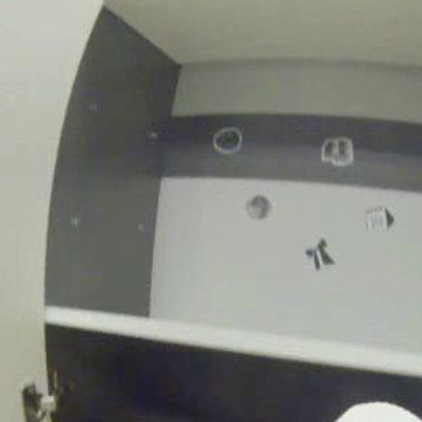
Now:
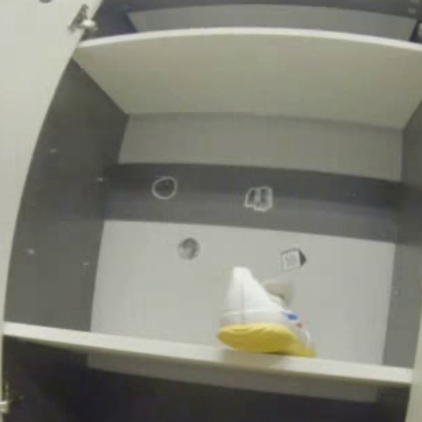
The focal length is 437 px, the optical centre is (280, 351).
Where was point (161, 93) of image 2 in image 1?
[215, 39]
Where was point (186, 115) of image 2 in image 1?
[246, 61]
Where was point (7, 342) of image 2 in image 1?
[51, 331]
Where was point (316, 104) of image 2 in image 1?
[397, 47]
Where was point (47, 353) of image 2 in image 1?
[99, 340]
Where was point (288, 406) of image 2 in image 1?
[374, 389]
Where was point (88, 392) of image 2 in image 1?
[151, 371]
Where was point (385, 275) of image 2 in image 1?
out of view
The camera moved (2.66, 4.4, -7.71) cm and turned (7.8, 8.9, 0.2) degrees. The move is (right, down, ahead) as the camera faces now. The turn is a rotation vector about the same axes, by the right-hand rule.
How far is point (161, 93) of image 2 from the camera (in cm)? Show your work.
Same point in image 1: (215, 39)
Lens distortion: too large to triangulate
Depth ≈ 59.8 cm
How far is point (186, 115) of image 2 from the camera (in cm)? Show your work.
Same point in image 1: (246, 61)
Lens distortion: too large to triangulate
Depth ≈ 68.5 cm
